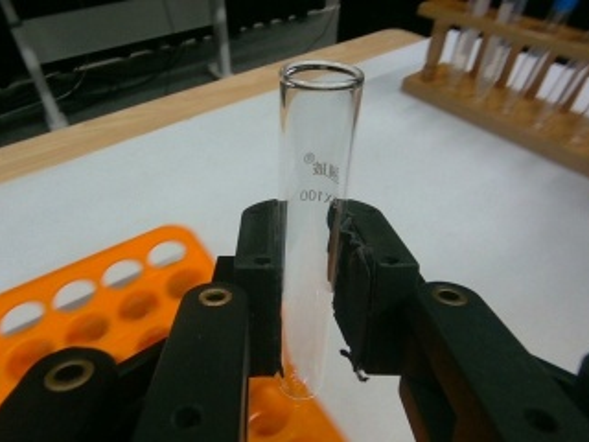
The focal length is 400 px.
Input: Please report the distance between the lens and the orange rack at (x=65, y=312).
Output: 168 mm
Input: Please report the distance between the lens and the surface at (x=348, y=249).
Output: 86 mm
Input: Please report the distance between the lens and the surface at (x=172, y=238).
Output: 201 mm
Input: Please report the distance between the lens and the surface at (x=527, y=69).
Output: 469 mm
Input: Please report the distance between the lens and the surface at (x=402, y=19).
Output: 1287 mm
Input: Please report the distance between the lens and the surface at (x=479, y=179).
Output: 320 mm
